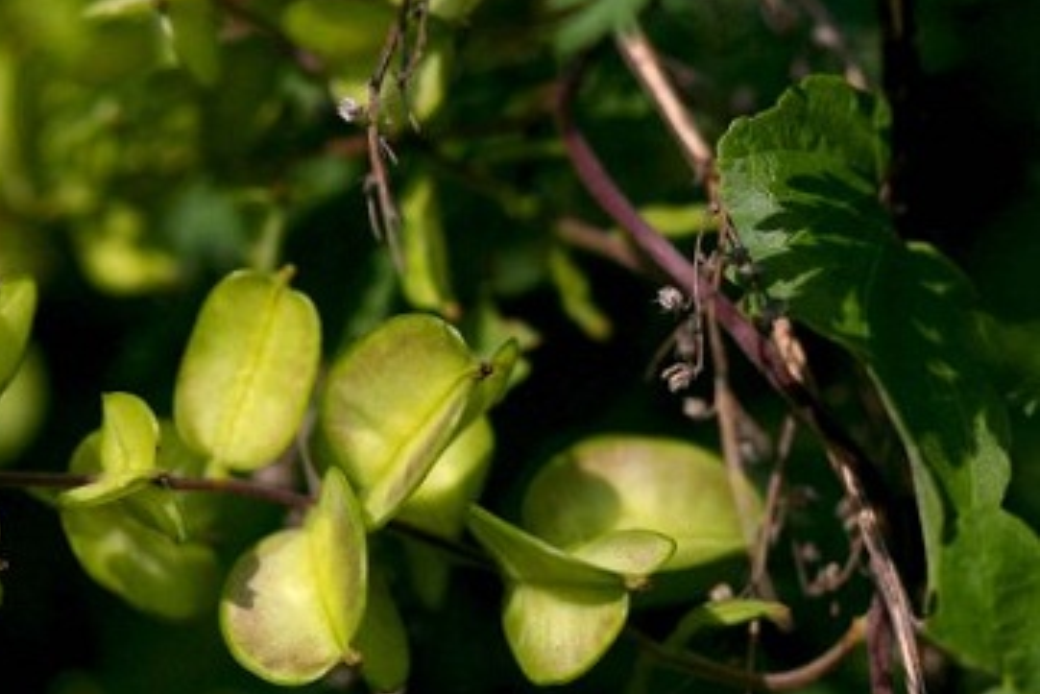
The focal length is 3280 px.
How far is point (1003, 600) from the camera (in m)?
0.304
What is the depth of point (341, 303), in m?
0.410
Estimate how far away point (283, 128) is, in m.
0.421
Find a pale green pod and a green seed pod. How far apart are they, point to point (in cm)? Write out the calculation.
Pale green pod: pixel (640, 496), depth ≈ 35.0 cm
Green seed pod: pixel (249, 370), depth ≈ 34.1 cm
Offset in the image plane ≈ 4.4 cm
Depth offset = 35.0 - 34.1 = 0.9 cm
Straight-line distance = √(offset in the image plane² + depth offset²) = √(4.4² + 0.9²) = 4.5 cm
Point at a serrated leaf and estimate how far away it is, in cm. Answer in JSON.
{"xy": [868, 289], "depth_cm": 32.6}
